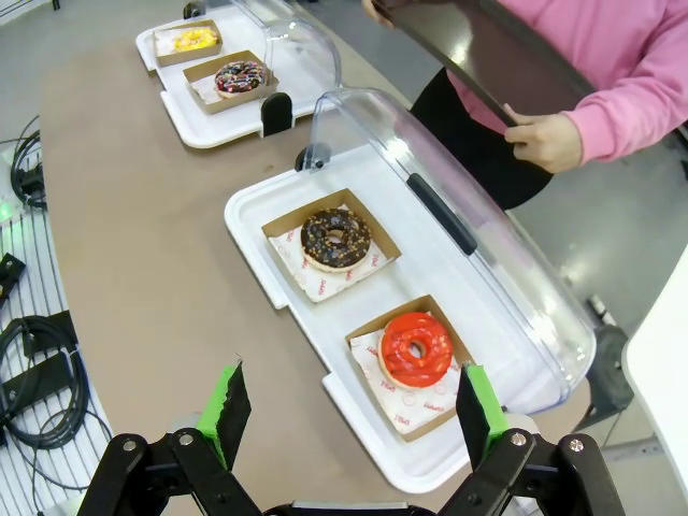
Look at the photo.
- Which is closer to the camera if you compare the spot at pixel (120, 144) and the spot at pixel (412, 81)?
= spot at pixel (120, 144)
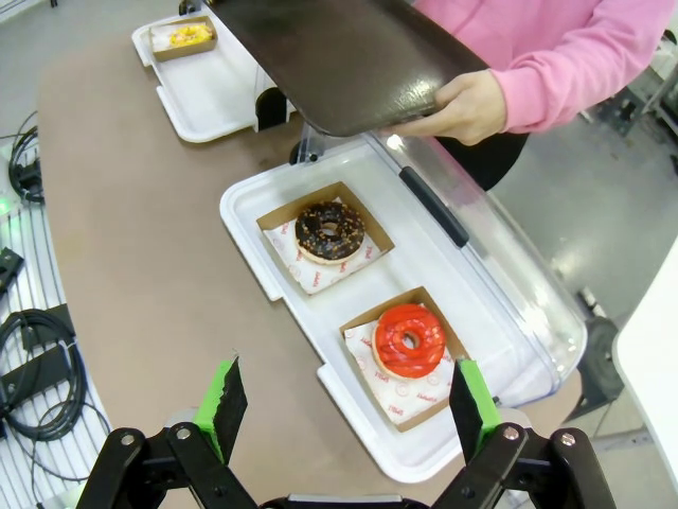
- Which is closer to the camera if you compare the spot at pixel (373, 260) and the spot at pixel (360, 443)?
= spot at pixel (360, 443)
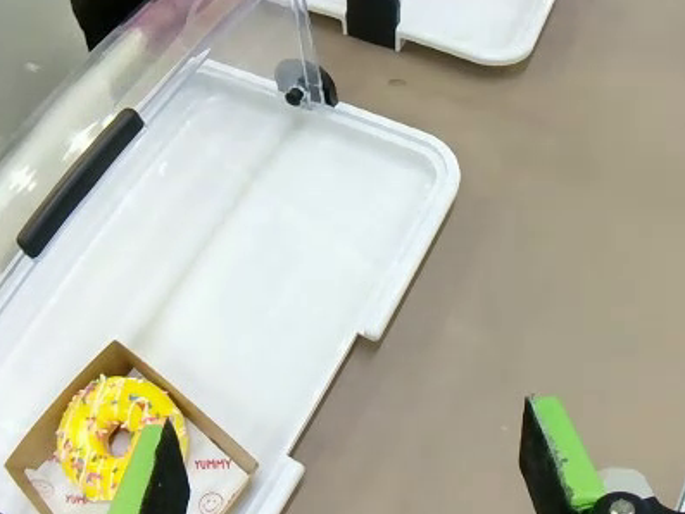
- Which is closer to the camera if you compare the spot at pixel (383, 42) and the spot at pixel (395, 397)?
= spot at pixel (395, 397)
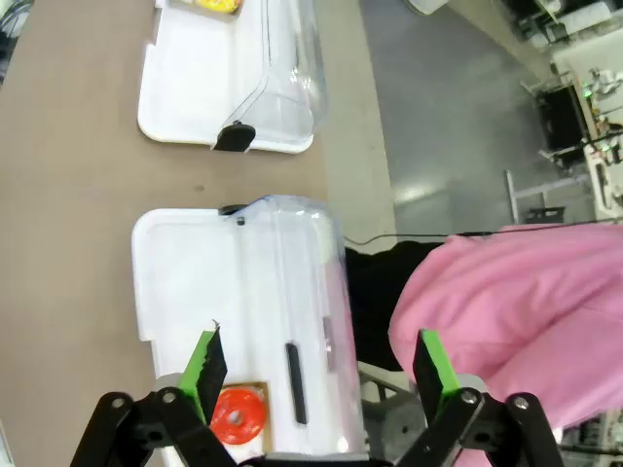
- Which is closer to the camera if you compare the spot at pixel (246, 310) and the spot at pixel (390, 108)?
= spot at pixel (246, 310)
